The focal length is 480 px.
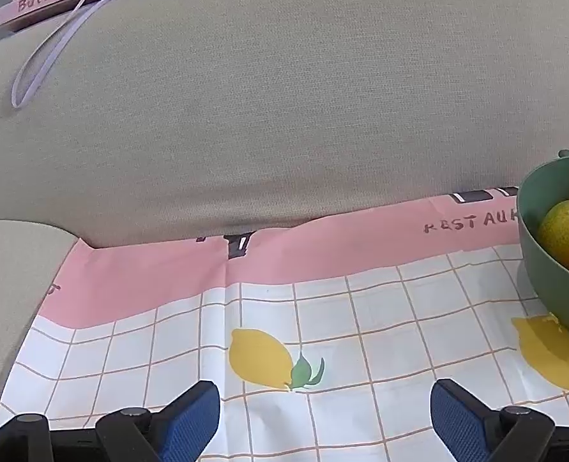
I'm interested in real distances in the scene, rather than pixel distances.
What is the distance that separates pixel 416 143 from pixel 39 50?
0.471 meters

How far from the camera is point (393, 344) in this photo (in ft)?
1.201

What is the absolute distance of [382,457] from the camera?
29.6cm

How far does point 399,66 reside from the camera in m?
0.491

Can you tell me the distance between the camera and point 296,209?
544 mm

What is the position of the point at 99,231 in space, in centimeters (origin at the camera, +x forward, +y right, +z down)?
(57.3, -23.3, -0.3)

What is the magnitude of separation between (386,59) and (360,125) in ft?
0.261

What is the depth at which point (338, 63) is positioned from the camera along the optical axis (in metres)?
0.494

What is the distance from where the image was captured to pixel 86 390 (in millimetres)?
380

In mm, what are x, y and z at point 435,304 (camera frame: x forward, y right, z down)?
(389, 128, 61)

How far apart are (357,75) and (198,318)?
30.2 cm

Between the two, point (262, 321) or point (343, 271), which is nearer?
point (262, 321)

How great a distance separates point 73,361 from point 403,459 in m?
0.307

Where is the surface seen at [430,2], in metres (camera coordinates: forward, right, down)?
(0.474, 0.156, -0.259)

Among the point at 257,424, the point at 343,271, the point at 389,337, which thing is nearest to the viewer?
the point at 257,424

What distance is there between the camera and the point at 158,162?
53.4cm

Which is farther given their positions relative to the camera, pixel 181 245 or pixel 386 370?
pixel 181 245

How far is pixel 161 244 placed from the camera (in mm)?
549

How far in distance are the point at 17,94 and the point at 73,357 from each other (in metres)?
0.331

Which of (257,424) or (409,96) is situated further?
(409,96)

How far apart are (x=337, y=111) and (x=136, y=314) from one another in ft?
0.974

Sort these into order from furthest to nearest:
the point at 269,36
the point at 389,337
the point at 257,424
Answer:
1. the point at 269,36
2. the point at 389,337
3. the point at 257,424

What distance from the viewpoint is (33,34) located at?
521 mm
